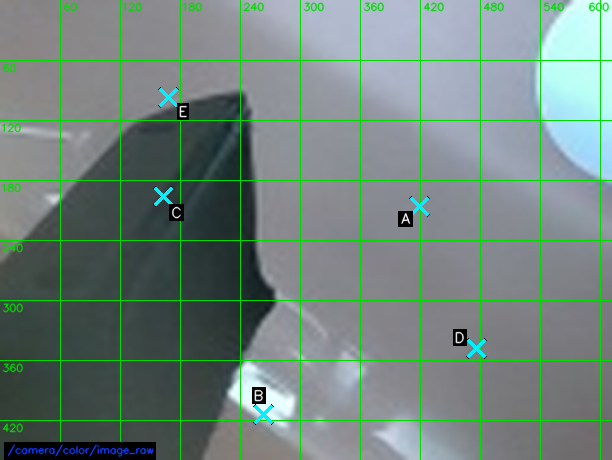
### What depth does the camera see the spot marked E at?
267 mm

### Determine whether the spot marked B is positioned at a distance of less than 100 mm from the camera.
no

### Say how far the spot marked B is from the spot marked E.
83 mm

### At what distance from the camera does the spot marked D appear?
255 mm

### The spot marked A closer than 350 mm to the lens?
yes

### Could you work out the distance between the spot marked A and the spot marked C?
174 mm

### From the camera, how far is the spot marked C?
84 mm

